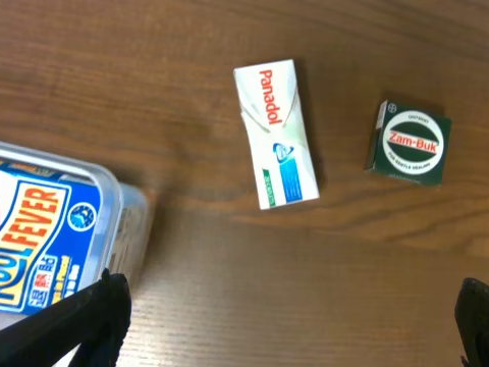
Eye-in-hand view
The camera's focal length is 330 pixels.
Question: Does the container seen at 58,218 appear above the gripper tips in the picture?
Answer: Yes.

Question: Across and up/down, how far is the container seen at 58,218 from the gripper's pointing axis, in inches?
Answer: Left by 6.5in, down by 1.9in.

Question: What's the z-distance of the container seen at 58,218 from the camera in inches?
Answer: About 9.0in.

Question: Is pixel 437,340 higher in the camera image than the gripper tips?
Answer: No.

